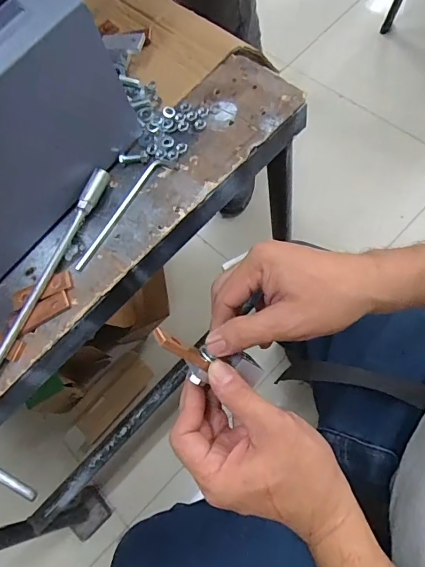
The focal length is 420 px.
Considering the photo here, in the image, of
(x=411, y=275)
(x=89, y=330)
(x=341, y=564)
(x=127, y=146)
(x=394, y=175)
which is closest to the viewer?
(x=341, y=564)

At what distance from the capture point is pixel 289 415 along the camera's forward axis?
0.279m

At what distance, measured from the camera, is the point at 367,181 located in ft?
3.849

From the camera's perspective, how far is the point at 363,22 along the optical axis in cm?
123.5

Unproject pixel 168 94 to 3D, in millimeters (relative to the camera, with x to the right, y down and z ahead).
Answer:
(-48, -210, 472)

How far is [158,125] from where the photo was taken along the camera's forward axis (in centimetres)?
45.7

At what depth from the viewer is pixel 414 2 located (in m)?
1.245

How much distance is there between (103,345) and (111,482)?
304mm

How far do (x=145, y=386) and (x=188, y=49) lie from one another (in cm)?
76.2

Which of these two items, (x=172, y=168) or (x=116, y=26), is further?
(x=116, y=26)

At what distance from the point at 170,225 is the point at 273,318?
0.168 m

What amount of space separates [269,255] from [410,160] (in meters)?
1.027

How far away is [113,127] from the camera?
1.463ft

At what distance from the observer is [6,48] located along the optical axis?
12.13 inches

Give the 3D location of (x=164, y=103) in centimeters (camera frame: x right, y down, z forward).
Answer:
(-5.3, -19.7, 46.7)

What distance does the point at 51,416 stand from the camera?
3.146 ft

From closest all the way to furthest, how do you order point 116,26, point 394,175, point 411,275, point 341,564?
point 341,564 < point 411,275 < point 116,26 < point 394,175

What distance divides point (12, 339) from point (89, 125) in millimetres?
229

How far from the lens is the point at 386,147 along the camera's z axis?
1.154 meters

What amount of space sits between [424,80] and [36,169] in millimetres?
1209

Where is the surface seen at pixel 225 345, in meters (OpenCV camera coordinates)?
(0.009, 0.044, 0.298)

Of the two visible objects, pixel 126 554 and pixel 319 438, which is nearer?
pixel 319 438

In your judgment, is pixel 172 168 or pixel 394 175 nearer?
pixel 172 168
